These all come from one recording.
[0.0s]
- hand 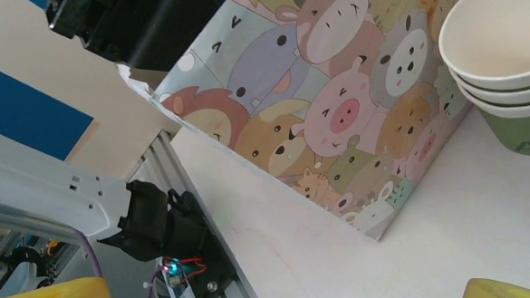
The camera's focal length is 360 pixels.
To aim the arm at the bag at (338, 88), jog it 34 mm to the right and 16 mm up.
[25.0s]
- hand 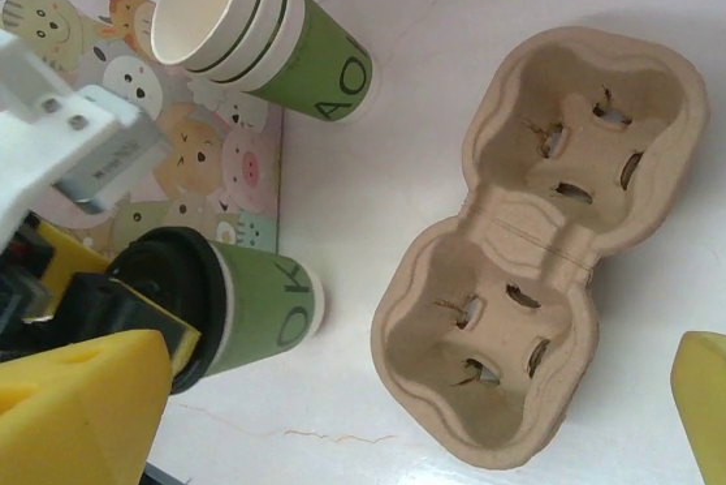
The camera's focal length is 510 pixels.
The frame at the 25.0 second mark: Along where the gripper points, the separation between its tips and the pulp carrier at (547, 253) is 126 mm.
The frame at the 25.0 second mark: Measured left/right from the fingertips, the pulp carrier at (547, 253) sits 59 mm to the right.
